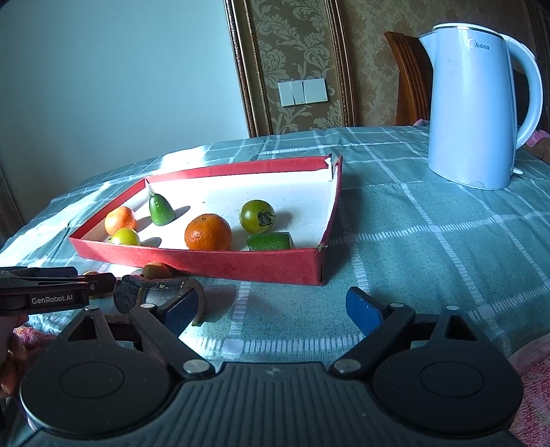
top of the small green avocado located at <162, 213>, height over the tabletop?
38 mm.
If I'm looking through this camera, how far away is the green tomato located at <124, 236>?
241 mm.
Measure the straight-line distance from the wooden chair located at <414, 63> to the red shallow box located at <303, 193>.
946 mm.
